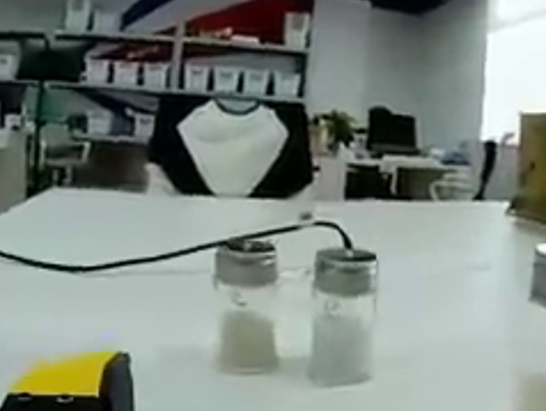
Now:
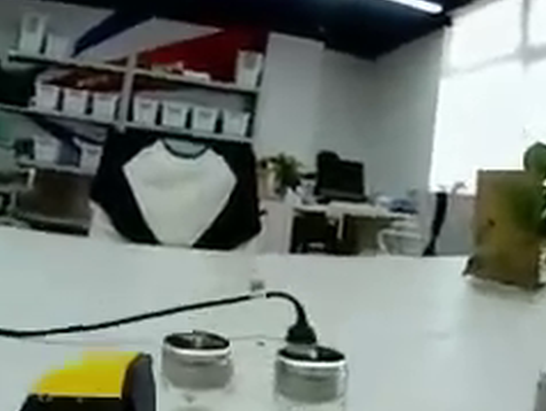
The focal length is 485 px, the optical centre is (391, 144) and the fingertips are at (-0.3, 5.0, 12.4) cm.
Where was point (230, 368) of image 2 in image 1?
[275, 270]
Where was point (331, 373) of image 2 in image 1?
[364, 268]
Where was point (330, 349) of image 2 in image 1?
[364, 251]
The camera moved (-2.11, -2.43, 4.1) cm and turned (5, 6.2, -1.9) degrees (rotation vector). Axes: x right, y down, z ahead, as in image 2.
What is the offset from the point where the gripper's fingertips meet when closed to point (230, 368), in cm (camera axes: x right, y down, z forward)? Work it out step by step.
Match in image 1: (275, 270)
Lens distortion: too large to triangulate
Depth ≈ 25.4 cm
Right of the camera ≈ -9.5 cm
Down from the camera ≈ 13.3 cm
Offset = (right, down, depth) - fingertips = (-9.5, 13.3, 25.4) - (-0.3, 5.0, 12.4) = (-9.2, 8.3, 13.0) cm
Would the fingertips close on that exact spot? no
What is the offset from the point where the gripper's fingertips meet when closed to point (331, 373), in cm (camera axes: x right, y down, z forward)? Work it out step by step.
Match in image 1: (364, 268)
Lens distortion: too large to triangulate
Depth ≈ 25.3 cm
Right of the camera ≈ -3.4 cm
Down from the camera ≈ 13.0 cm
Offset = (right, down, depth) - fingertips = (-3.4, 13.0, 25.3) - (-0.3, 5.0, 12.4) = (-3.1, 8.0, 12.9) cm
Would the fingertips close on that exact spot? no
